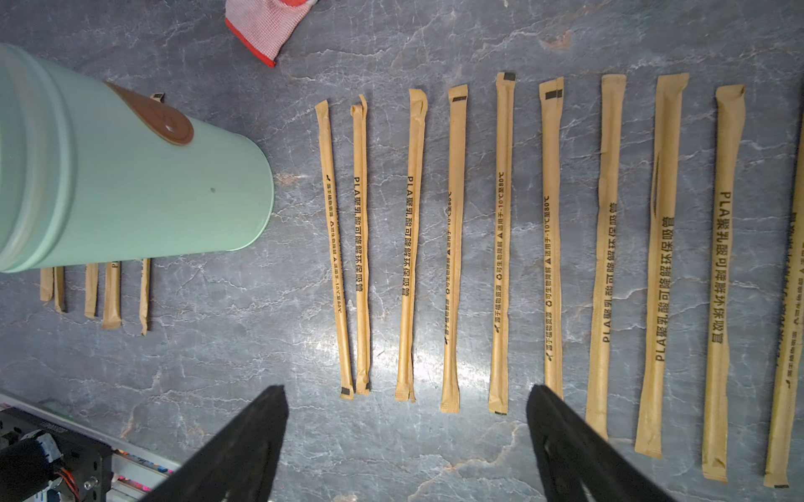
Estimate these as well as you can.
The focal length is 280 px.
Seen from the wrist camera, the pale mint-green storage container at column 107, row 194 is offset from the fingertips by 154 millimetres to the left.
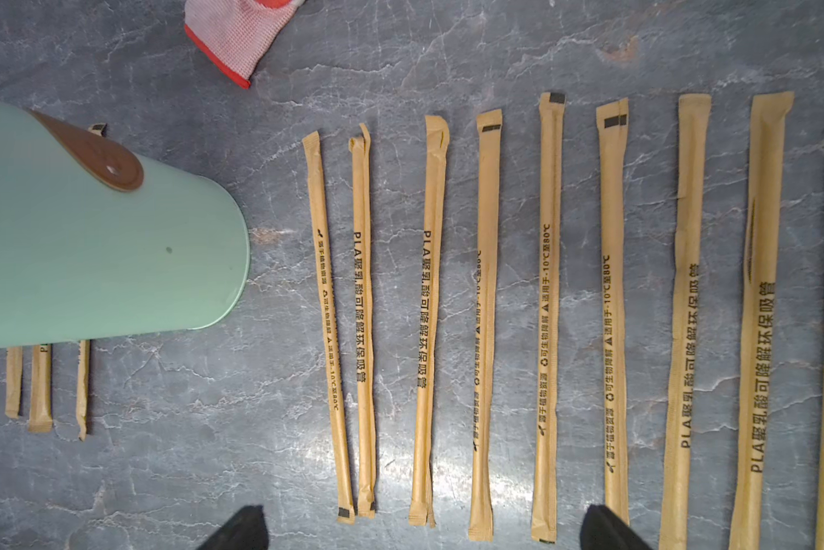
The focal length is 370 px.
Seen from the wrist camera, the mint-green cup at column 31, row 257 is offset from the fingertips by 155 millimetres to the left.
